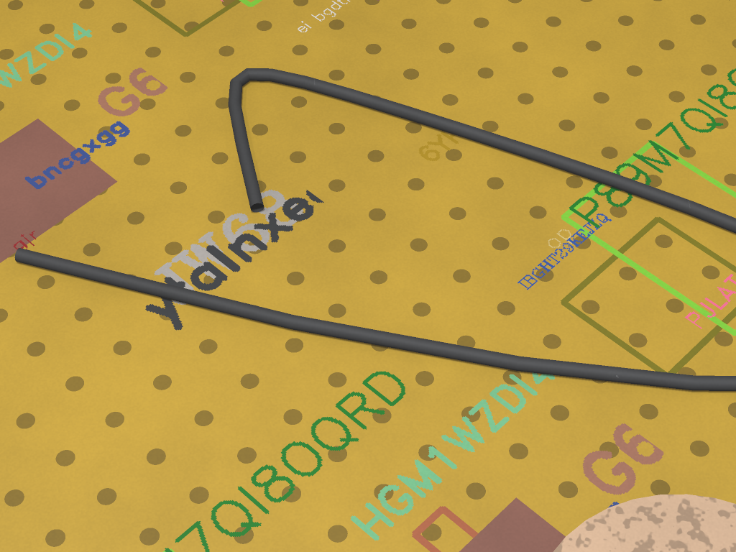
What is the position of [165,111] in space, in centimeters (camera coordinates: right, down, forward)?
(-6.8, -5.6, 53.3)

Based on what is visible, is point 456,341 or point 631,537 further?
point 456,341

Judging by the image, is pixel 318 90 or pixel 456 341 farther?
pixel 318 90

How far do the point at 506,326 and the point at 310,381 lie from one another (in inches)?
2.42

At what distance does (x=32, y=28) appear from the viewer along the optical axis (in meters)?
0.559

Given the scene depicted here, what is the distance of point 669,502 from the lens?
0.431 meters

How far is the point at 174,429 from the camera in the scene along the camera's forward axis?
452 millimetres

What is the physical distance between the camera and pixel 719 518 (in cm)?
42.8

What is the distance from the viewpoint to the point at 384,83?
1.773 ft

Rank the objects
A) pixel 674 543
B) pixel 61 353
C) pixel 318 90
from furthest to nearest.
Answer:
pixel 318 90 → pixel 61 353 → pixel 674 543

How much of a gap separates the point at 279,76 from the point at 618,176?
0.394ft

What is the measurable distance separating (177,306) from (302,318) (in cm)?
3.9

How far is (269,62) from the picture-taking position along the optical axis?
0.547 meters

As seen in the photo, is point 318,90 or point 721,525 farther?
point 318,90

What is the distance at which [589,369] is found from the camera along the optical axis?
1.507ft

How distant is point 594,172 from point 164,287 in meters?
0.142

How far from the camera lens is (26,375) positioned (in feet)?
1.523

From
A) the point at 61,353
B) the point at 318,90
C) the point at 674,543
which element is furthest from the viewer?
the point at 318,90

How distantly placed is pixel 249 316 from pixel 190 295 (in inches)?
0.77

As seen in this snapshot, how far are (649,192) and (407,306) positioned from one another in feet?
0.291

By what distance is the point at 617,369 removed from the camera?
0.459 metres

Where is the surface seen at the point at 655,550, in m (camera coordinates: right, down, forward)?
(0.077, 0.073, 0.422)

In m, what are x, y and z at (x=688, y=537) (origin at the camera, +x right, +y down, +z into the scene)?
(0.086, 0.070, 0.425)
